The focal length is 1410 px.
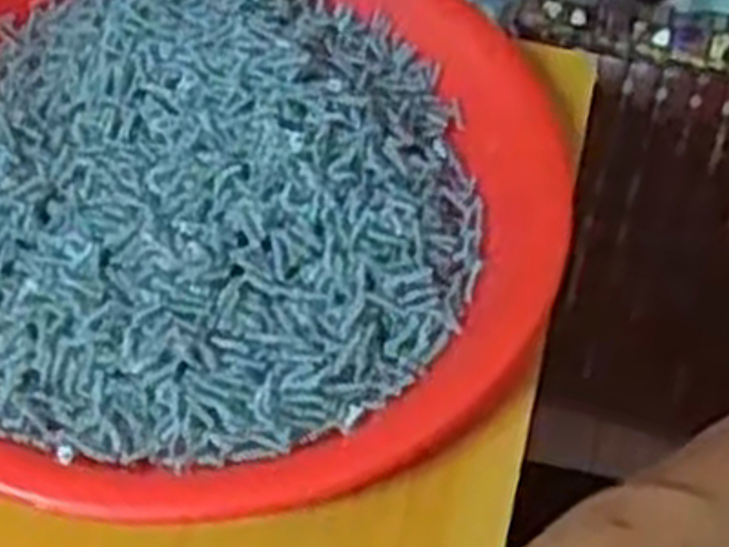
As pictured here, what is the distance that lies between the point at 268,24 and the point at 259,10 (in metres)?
0.016

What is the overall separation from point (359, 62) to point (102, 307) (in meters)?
0.128

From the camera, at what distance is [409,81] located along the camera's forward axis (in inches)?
18.08

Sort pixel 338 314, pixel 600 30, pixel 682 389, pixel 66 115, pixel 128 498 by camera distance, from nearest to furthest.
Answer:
pixel 128 498 → pixel 338 314 → pixel 66 115 → pixel 600 30 → pixel 682 389

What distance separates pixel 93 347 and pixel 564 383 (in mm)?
598

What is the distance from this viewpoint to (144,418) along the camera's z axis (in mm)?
373

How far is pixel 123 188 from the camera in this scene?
41.5cm

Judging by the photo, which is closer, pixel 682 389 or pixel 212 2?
pixel 212 2

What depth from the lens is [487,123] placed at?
450mm

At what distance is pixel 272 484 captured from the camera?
14.29 inches

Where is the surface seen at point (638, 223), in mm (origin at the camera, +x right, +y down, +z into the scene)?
(168, -31, 888)

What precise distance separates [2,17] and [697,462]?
0.285m

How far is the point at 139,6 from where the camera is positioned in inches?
18.30

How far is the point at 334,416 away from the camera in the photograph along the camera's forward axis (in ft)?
1.243

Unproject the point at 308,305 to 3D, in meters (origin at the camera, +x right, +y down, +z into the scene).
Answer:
(-0.016, 0.009, 0.396)

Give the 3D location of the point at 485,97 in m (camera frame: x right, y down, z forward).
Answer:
(0.039, -0.056, 0.453)

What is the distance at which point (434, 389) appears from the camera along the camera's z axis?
391 mm

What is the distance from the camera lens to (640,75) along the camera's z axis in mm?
837

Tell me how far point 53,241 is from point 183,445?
0.252 ft

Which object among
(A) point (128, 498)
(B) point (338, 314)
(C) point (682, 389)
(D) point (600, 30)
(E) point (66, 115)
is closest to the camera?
(A) point (128, 498)

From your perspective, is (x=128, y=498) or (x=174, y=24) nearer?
(x=128, y=498)

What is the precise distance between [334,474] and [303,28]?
0.155 metres

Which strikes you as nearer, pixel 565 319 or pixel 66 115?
pixel 66 115
